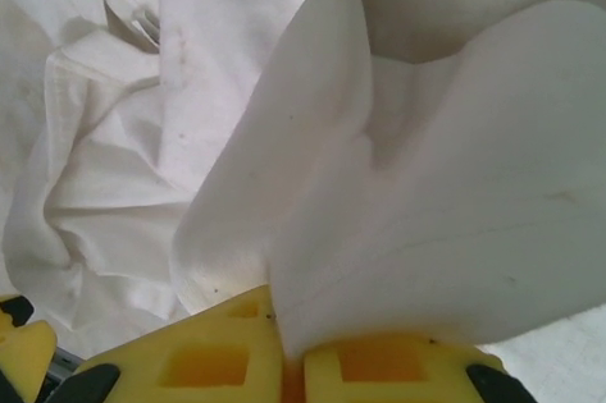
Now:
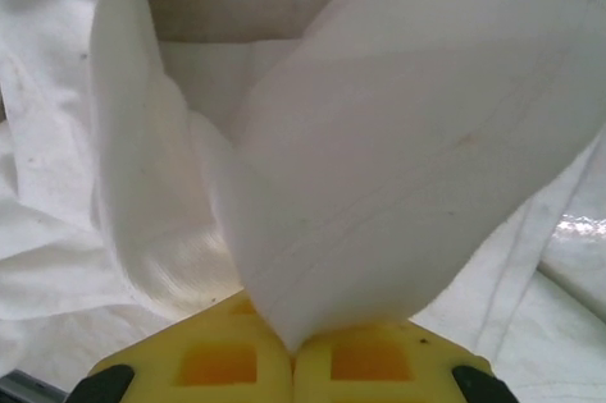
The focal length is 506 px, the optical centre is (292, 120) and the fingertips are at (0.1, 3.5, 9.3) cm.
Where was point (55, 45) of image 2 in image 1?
[264, 28]
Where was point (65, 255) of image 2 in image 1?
[171, 216]
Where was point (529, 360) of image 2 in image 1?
out of view
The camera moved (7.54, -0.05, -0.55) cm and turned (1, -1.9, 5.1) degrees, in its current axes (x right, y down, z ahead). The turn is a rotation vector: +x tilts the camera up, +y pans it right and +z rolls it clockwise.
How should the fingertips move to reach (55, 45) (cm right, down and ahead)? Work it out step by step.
Match in image 1: (264, 28)
Lens distortion: small
With the camera's turn undone = (264, 28) rotated by (-1, 1.9, -5.1) degrees = (273, 39)
Parallax in x = 273 - 55 = 218 px
Pixels from centre = 273 - 292 = -19 px
Depth = (focal length * move right - pixels from centre * move ahead) / parallax = (506 * 7.54 - (-19) * (-0.55)) / 218 = (3815.24 - 10.45) / 218 = 3804.79 / 218 = 17.5 cm
Right of the camera = (x - centre x) * depth / focal length = (55 - 292) * 17.5 / 506 = -8.2 cm
Down from the camera = (y - centre y) * depth / focal length = (45 - 120) * 17.5 / 506 = -2.6 cm
From the fingertips = (right, down, depth) - fingertips = (-8.2, -2.6, 17.5) - (0.1, 3.5, 9.3) = (-8.3, -6.1, 8.2) cm
Between the fingers? no
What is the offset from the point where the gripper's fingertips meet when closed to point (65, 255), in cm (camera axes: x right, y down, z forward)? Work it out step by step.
Match in image 1: (171, 216)
Lens distortion: small
With the camera's turn undone = (171, 216) rotated by (-1, 1.9, -5.1) degrees = (198, 234)
Parallax in x = 198 - 65 = 133 px
Pixels from centre = 198 - 292 = -94 px
Depth = (focal length * move right - pixels from centre * move ahead) / parallax = (506 * 7.54 - (-94) * (-0.55)) / 133 = (3815.24 - 51.7) / 133 = 3763.54 / 133 = 28.3 cm
Right of the camera = (x - centre x) * depth / focal length = (65 - 292) * 28.3 / 506 = -12.7 cm
Down from the camera = (y - centre y) * depth / focal length = (255 - 120) * 28.3 / 506 = 7.6 cm
From the fingertips = (right, down, depth) - fingertips = (-12.7, 7.6, 28.3) - (0.1, 3.5, 9.3) = (-12.8, 4.1, 19.0) cm
Between the fingers? no
